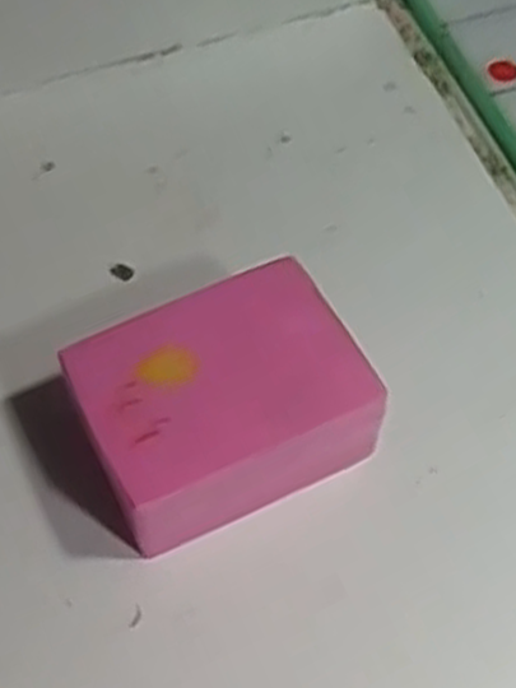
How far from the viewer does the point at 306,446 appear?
26.5cm

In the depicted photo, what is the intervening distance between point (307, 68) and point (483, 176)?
0.076 meters

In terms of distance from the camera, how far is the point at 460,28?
0.373 meters

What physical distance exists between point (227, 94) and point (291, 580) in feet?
0.602

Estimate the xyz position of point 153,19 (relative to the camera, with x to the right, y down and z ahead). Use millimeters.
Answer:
(-37, -116, 364)

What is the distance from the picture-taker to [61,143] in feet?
1.161

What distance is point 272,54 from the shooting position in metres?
0.379

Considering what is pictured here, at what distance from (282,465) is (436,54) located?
0.184m

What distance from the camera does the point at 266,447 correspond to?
0.254m

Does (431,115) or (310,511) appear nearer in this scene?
(310,511)

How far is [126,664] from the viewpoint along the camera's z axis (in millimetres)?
257

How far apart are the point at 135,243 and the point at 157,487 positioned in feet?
0.353

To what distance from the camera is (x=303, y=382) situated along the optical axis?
0.262 m

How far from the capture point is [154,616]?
263mm

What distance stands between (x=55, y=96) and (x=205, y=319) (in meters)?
0.137

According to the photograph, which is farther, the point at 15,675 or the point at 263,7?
the point at 263,7

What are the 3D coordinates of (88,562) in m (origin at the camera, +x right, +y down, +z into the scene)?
(-0.045, 0.059, 0.270)

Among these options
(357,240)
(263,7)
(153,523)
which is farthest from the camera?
(263,7)

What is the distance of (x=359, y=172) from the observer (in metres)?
0.344

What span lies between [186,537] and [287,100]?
167 millimetres

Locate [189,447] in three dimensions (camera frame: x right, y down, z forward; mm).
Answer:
(-17, 26, 254)

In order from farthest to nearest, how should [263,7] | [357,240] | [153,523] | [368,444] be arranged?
[263,7]
[357,240]
[368,444]
[153,523]

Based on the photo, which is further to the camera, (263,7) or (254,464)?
(263,7)
